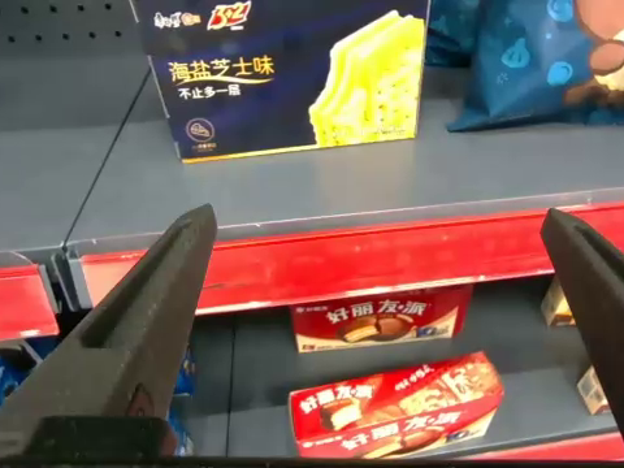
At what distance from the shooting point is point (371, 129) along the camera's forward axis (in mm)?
295

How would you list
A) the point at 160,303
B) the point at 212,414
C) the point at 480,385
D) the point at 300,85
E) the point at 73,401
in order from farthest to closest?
the point at 212,414 > the point at 480,385 > the point at 300,85 > the point at 160,303 > the point at 73,401

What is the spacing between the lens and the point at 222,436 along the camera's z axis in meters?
0.56

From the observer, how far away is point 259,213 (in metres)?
0.25

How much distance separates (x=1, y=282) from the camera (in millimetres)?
236

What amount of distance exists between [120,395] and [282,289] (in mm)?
171

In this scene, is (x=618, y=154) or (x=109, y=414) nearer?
(x=109, y=414)

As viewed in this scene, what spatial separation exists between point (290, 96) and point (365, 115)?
2.13 inches

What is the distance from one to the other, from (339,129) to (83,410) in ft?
0.82

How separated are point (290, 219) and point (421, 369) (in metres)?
0.33

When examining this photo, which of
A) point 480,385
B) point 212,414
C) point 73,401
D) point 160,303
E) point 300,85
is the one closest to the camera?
point 73,401

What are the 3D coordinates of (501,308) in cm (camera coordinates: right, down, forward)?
(31.7, 12.6, 68.1)

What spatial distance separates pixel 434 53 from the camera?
381mm

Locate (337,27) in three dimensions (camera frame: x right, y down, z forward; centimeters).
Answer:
(1.5, -12.0, 24.6)

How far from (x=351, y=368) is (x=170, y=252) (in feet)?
1.83

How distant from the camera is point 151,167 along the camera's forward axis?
293mm

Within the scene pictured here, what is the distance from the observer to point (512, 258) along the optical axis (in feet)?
0.80

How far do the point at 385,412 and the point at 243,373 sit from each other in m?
0.25

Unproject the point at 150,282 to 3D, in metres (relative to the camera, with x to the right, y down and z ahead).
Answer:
(-0.036, 0.011, 0.097)

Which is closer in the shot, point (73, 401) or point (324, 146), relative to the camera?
point (73, 401)

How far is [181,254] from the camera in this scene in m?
0.11

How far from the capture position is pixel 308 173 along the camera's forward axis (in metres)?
0.28
